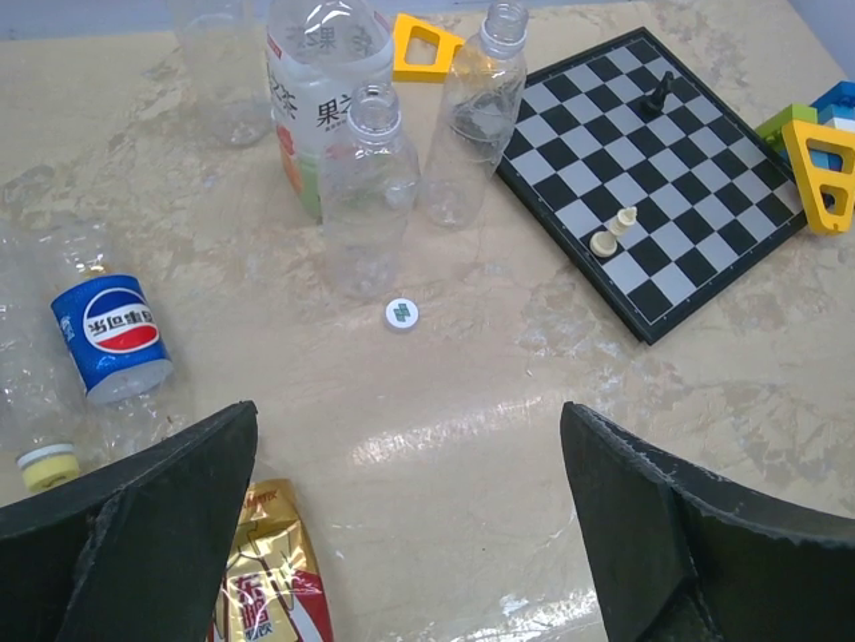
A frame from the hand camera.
If the box drawn around the blue-label bottle at (110, 337) is expanded until it covers the white cap at (402, 313) too, which vertical edge of the box stays where it was, the right or left one? Left
Which way do you tap the white cap at (402, 313), left or right in this view, to close the gap between it and the yellow cap at (50, 464)? Left
